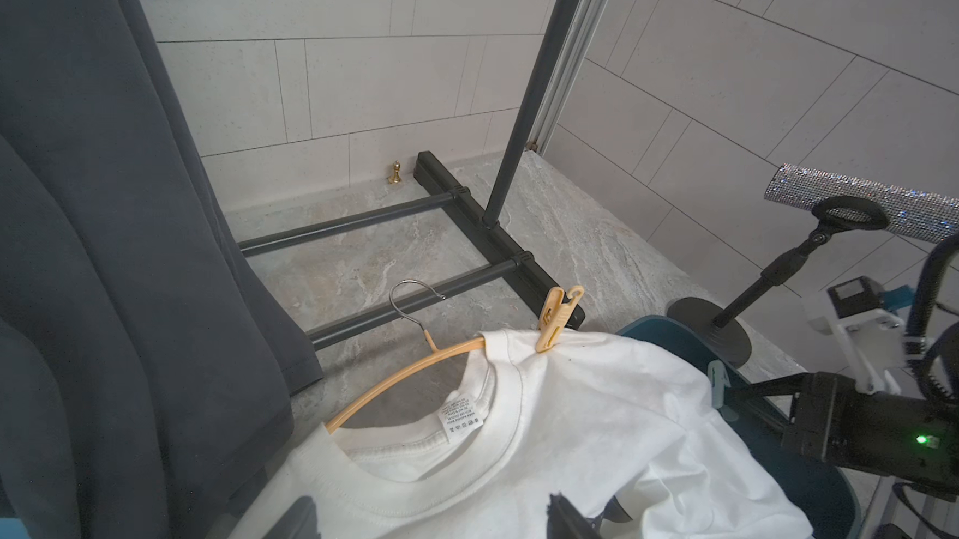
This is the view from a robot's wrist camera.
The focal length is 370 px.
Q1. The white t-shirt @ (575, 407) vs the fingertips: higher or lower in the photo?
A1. Higher.

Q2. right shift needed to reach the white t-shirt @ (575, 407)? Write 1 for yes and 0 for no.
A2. 1

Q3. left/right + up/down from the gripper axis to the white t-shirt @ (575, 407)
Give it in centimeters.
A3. 11.1 cm right; 11.3 cm down.

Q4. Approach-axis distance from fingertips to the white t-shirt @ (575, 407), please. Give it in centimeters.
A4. Approx. 15.7 cm.

